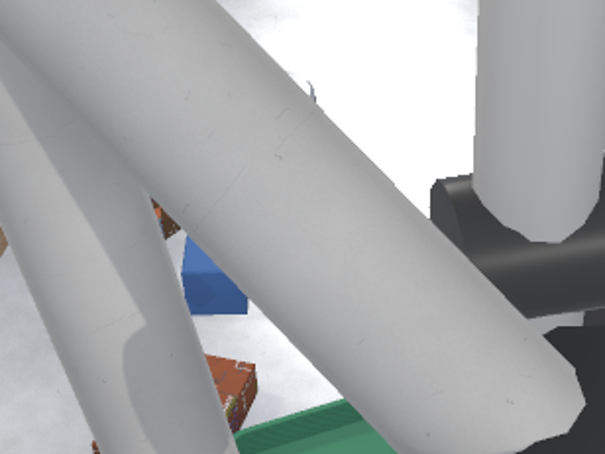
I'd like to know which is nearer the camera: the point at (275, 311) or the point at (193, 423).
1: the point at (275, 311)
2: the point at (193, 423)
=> 1: the point at (275, 311)
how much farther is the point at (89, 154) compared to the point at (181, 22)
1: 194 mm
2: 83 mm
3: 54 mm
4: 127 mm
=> 3: 54 mm
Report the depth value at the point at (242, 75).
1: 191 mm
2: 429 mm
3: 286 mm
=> 3: 286 mm
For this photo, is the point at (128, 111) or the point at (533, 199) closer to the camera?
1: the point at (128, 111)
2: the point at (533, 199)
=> 1: the point at (128, 111)
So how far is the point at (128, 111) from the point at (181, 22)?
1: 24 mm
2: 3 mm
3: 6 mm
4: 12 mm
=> 1: 24 mm
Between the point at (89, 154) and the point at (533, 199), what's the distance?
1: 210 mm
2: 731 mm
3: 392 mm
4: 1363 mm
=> 3: 392 mm
